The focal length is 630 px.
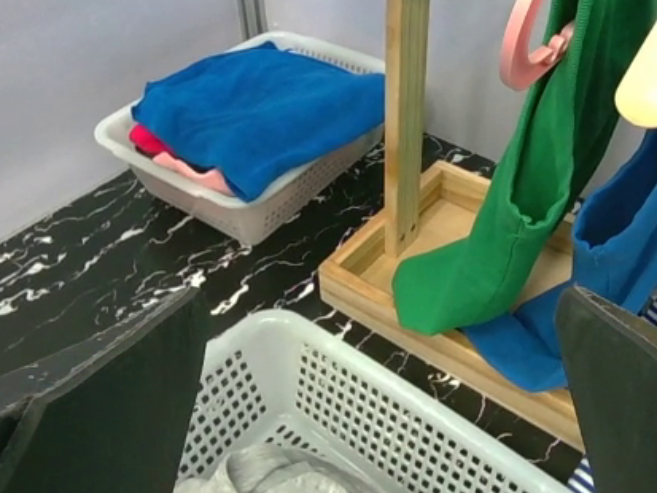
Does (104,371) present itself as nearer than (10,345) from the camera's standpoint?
Yes

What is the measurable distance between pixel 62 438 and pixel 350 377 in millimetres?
431

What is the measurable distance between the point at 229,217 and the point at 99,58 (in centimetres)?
31.9

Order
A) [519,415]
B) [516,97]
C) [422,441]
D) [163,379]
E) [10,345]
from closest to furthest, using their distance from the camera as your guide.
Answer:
[163,379]
[422,441]
[519,415]
[10,345]
[516,97]

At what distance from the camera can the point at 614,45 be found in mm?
342

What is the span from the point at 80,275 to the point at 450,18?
54.4 centimetres

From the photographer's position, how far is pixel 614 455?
11.0 cm

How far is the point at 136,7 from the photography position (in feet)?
2.788

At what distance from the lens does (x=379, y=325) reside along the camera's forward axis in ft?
2.115

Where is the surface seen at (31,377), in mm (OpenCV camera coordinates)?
(-44, 20, 98)

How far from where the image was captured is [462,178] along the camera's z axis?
0.746 metres

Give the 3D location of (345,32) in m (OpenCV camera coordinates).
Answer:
(0.026, -0.313, 0.899)

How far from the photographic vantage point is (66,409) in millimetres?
91

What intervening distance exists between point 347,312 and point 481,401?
16.8cm

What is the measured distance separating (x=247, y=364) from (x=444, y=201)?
35.0 cm

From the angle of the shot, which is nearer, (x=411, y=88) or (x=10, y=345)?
(x=411, y=88)

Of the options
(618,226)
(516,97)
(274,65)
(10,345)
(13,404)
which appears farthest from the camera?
(274,65)

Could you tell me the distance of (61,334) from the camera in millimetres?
678

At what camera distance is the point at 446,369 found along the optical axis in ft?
2.007

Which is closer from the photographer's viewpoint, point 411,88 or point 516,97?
point 411,88

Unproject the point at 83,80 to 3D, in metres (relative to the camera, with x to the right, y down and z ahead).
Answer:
(-0.321, -0.220, 0.841)

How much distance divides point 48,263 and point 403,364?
1.425 ft

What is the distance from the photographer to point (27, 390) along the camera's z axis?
0.091 metres
